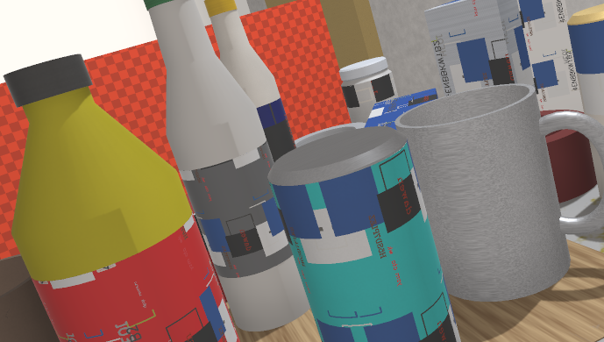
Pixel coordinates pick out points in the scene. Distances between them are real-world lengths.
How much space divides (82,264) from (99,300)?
15mm

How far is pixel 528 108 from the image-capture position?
0.970ft

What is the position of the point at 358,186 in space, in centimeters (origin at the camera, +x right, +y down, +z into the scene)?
(2.3, 0.6, 22.6)

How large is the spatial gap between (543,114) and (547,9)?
105 mm

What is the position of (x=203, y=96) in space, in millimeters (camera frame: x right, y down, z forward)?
(-59, -45, 335)

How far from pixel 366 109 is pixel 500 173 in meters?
0.400

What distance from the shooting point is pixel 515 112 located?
0.291 meters

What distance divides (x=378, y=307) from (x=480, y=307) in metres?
0.106

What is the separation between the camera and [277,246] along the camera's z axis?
0.359 meters

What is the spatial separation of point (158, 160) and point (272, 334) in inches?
6.70

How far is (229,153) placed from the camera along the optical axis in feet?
1.111

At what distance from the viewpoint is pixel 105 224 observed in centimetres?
20.9

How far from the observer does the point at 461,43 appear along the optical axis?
595 mm

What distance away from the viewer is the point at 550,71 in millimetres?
519

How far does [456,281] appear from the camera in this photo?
32.9 centimetres

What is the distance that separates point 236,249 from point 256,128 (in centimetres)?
7.7

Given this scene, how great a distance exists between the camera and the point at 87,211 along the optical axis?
20.7 centimetres

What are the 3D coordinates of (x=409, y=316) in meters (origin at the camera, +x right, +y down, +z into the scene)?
(0.047, 0.063, 0.242)
